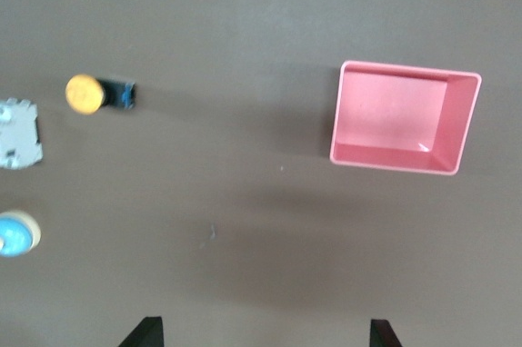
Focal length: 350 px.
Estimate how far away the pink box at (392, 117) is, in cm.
40.0
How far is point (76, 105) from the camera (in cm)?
37.6
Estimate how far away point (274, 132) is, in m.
0.457
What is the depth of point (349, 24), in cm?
40.8
